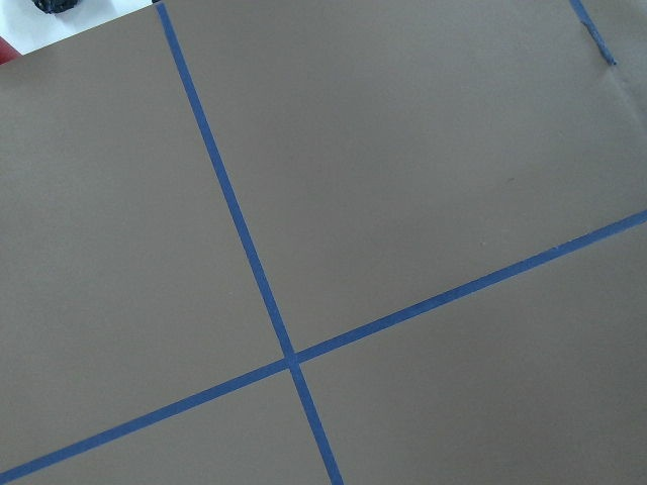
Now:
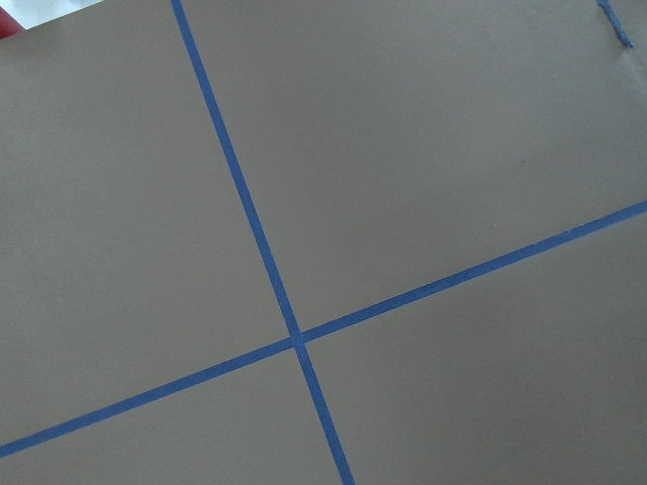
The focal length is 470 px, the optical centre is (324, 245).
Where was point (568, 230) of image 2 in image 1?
[557, 246]
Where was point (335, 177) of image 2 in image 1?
[326, 198]
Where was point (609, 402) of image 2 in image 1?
[602, 416]
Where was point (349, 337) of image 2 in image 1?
[343, 357]
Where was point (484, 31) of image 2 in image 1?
[470, 51]
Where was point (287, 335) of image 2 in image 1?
[282, 356]
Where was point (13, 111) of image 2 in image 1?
[7, 138]
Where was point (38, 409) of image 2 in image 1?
[36, 435]
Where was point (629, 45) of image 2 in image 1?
[612, 63]
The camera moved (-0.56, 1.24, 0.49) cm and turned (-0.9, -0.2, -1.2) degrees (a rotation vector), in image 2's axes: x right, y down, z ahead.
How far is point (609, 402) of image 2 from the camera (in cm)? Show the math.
Match in image 1: (602, 416)
Lens distortion: small
With the camera's turn undone = (602, 416) rotated by (0.9, 0.2, 1.2) degrees = (599, 414)
Disparity in y = 414 - 402 = 12 px
Pixels from centre = 414 - 245 = 169 px
Depth = (focal length * move down - pixels from centre * move ahead) / disparity = (470 * 1.24 - 169 * 0.49) / 12 = (582.8 - 82.81) / 12 = 499.99 / 12 = 41.7 cm
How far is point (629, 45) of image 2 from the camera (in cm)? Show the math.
Match in image 1: (612, 63)
Lens distortion: small
With the camera's turn undone = (612, 63) rotated by (0.9, 0.2, 1.2) degrees = (620, 60)
Disparity in y = 60 - 45 = 15 px
Pixels from centre = 60 - 245 = -185 px
Depth = (focal length * move down - pixels from centre * move ahead) / disparity = (470 * 1.24 - (-185) * 0.49) / 15 = (582.8 - (-90.65)) / 15 = 673.45 / 15 = 44.9 cm
